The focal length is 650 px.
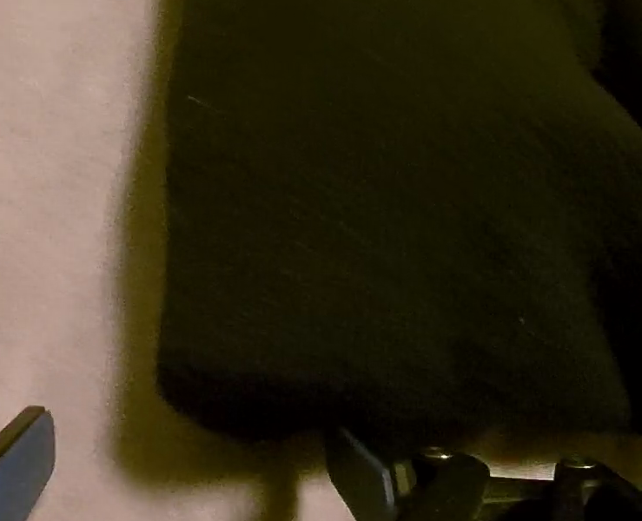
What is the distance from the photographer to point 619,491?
0.09 m

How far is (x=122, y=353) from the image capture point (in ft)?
0.60

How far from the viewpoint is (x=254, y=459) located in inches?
7.31

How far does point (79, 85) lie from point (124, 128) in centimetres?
2.5

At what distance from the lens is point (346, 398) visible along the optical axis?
14.0cm

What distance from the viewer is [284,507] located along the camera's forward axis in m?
0.18

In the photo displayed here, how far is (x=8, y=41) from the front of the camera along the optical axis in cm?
21.5

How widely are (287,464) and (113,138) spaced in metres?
0.12

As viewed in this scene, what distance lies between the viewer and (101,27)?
0.771 ft

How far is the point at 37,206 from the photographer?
19.3 centimetres

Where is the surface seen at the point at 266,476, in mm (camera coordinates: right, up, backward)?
(-15, -64, -185)

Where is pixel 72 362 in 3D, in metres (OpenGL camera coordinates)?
(-0.071, -0.030, -0.177)

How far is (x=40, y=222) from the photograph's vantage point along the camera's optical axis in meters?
0.19

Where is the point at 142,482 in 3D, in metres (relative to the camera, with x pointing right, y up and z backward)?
(-0.048, -0.063, -0.170)

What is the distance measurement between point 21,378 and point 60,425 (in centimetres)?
1.8

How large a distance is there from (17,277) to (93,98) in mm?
75
